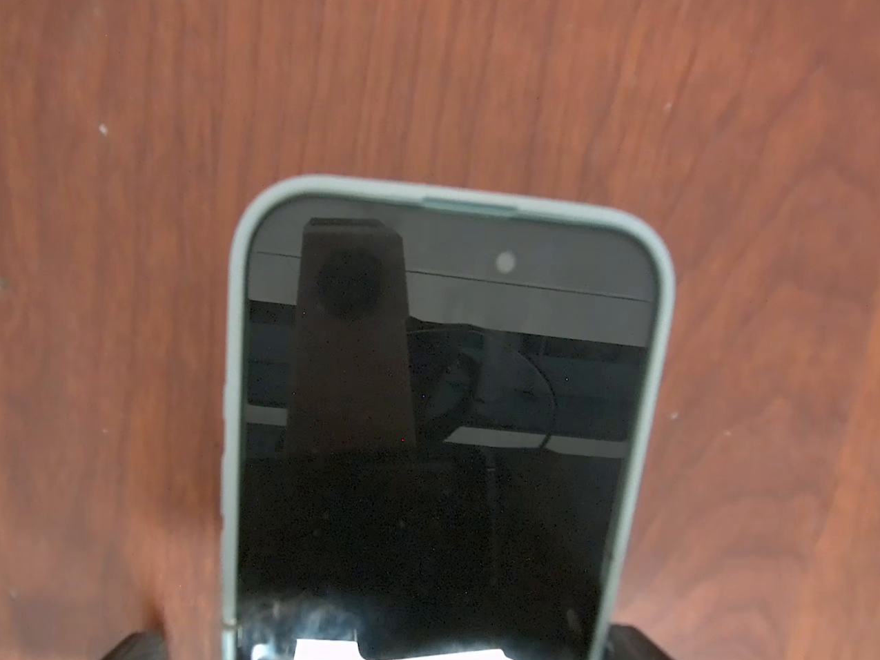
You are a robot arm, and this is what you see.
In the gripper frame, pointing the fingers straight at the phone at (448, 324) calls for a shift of 0.011 m right and 0.058 m up.
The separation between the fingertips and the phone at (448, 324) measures 0.061 m.
